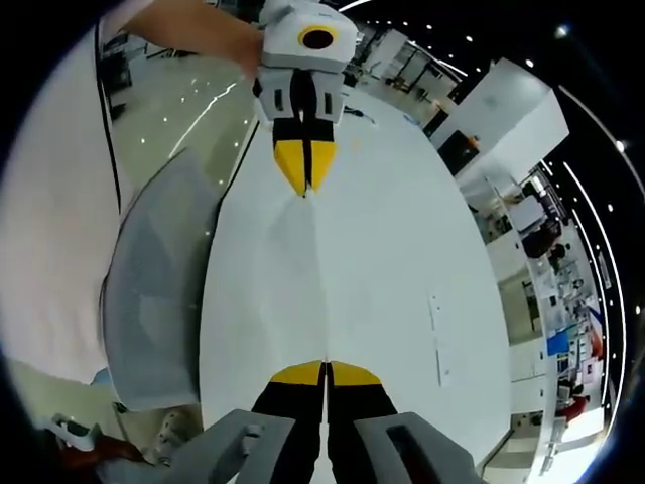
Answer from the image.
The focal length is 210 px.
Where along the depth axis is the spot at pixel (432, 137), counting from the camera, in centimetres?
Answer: around 266.6 centimetres
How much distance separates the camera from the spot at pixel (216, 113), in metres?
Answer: around 2.047 metres
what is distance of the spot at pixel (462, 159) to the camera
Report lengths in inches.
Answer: around 82.2 inches
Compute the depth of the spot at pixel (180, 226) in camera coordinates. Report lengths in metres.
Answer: around 0.332 metres
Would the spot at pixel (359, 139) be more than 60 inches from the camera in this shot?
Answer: no
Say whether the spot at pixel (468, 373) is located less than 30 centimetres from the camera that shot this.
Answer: no
